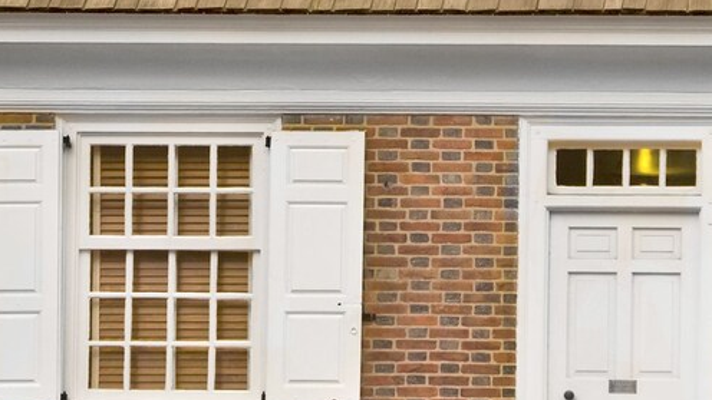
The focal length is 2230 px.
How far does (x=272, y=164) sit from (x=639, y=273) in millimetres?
2207

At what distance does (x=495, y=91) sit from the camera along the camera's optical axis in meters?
12.7

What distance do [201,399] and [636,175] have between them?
2.83m

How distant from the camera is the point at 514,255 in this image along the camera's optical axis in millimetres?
12789

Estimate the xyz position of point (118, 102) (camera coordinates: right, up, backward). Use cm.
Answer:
(-137, 56, -1277)

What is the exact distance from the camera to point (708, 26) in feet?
40.9

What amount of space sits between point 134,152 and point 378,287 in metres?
1.62

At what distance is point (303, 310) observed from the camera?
12744mm

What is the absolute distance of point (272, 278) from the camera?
41.9 feet

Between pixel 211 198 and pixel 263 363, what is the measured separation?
100 centimetres

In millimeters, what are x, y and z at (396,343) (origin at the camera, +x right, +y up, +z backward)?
(235, -824, -12815)

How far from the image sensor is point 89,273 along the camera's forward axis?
12968mm

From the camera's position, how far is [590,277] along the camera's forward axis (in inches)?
508

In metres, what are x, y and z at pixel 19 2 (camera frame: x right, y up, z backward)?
(-1.90, 1.12, -12.49)

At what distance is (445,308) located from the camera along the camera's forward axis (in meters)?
12.8

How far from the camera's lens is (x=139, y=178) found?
42.5ft

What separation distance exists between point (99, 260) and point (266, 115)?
1.30 m

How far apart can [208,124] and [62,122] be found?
846mm
